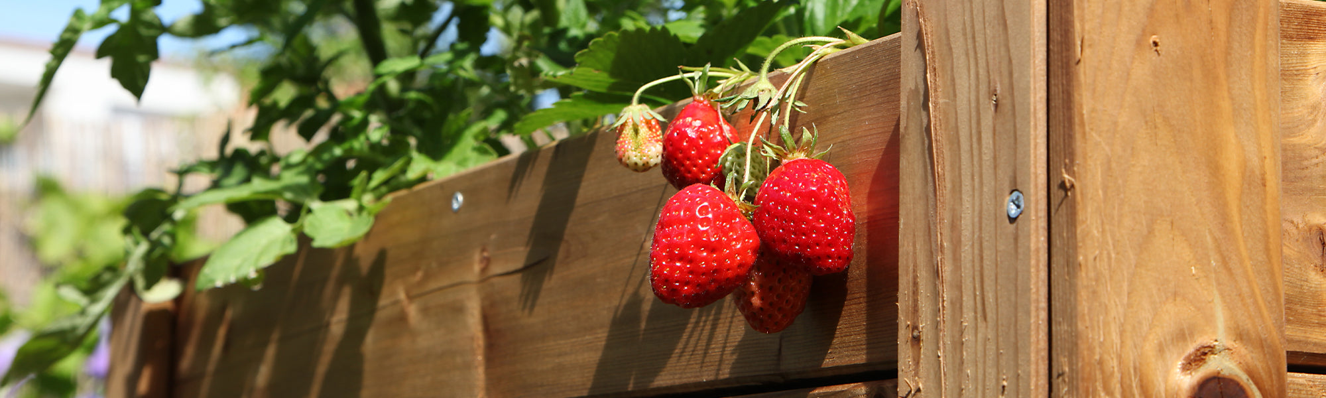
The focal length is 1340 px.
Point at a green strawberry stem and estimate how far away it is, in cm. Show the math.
Position in the image: (783, 90)
Opposite edges: (741, 182), (819, 37)
Size in pixels = sqrt((819 - 741)^2 + (182 - 37)^2) = 165 px
True size ≈ 4.9 cm
Distance = focal length * true size / size in pixels = 1340 * 4.9 / 165 = 39.8 cm
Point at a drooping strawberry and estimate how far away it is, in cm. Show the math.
Position in the image: (805, 209)
Opposite edges: (783, 130), (823, 273)
Size in pixels = sqrt((823 - 783)^2 + (273 - 130)^2) = 148 px
True size ≈ 4.0 cm
Distance = focal length * true size / size in pixels = 1340 * 4.0 / 148 = 36.2 cm
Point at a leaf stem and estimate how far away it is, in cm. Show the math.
Position in the image: (673, 78)
Opposite edges: (631, 97), (734, 73)
Size in pixels = sqrt((734 - 631)^2 + (97 - 73)^2) = 106 px
True size ≈ 3.4 cm
Distance = focal length * true size / size in pixels = 1340 * 3.4 / 106 = 43.0 cm
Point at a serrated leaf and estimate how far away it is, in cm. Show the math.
Position in the image: (628, 62)
Opposite edges: (550, 77), (684, 57)
Size in pixels = sqrt((684 - 550)^2 + (77 - 57)^2) = 135 px
True size ≈ 4.6 cm
Distance = focal length * true size / size in pixels = 1340 * 4.6 / 135 = 45.7 cm
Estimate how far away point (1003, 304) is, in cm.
32.2
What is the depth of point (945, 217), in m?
0.340
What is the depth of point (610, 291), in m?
0.466
